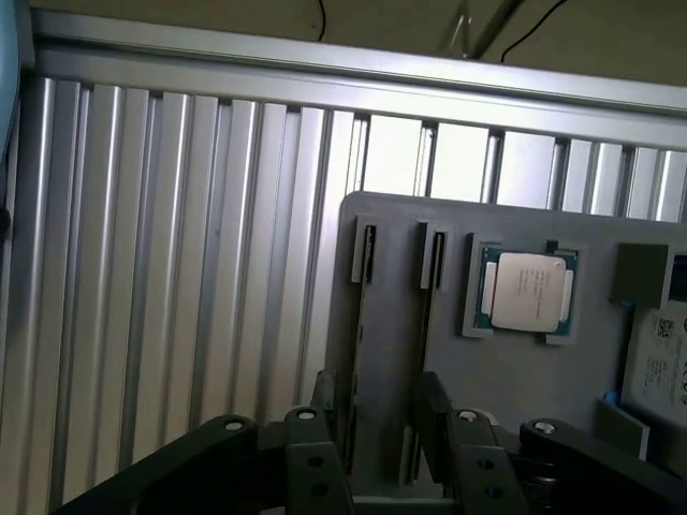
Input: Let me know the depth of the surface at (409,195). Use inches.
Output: 9.6
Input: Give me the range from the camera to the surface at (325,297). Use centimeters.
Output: 25.0
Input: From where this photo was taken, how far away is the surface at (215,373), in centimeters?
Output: 25.3
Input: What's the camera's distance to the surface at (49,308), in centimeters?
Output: 25.0
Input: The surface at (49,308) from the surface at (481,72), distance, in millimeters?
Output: 291
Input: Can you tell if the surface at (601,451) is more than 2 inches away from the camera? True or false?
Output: True
